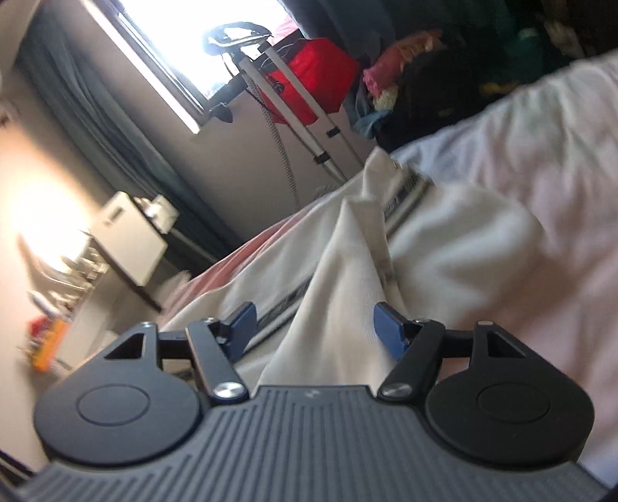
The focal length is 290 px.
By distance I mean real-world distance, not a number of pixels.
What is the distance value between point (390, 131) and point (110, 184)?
5.609ft

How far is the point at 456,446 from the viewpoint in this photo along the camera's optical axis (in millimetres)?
39

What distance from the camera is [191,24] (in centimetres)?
110.9

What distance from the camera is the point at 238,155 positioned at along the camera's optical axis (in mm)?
1497

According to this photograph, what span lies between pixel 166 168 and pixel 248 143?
0.54 m

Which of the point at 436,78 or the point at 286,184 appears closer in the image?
the point at 436,78

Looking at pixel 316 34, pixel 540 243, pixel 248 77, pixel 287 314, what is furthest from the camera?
pixel 316 34

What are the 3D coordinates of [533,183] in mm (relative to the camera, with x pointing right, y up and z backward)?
(199, 52, -203)

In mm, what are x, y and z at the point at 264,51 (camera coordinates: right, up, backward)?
(-176, 656, -828)

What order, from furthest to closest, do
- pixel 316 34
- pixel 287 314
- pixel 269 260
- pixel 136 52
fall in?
pixel 136 52
pixel 316 34
pixel 269 260
pixel 287 314

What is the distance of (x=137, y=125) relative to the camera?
4.513 ft

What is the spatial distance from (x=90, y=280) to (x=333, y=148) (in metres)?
1.29

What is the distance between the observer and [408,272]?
0.678ft

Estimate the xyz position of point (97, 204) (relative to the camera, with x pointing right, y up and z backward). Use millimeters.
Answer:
(-1422, 241, -1472)

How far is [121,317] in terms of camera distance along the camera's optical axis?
1.03 metres

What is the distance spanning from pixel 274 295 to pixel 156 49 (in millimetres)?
1699

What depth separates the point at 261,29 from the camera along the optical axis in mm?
850

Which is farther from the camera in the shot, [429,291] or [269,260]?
[269,260]

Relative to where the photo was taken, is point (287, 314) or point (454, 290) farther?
point (287, 314)

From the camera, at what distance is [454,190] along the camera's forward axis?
0.25m

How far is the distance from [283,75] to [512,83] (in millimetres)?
766

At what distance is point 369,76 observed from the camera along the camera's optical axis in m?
0.95

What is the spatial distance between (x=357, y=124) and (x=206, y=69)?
934mm
